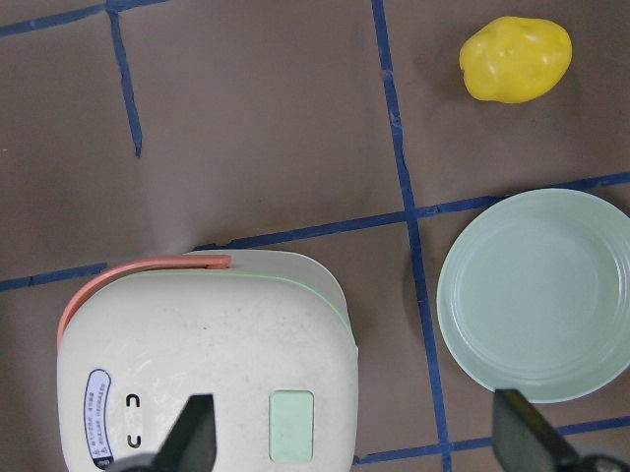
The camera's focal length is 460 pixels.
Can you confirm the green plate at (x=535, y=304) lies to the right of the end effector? yes
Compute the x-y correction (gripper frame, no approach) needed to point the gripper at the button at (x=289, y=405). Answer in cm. left 2.9 centimetres, down 5.1 centimetres
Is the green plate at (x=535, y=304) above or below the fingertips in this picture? above
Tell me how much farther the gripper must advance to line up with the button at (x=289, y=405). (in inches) 4.1 inches
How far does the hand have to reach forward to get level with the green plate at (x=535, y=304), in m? 0.270 metres
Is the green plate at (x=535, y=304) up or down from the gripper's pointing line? down
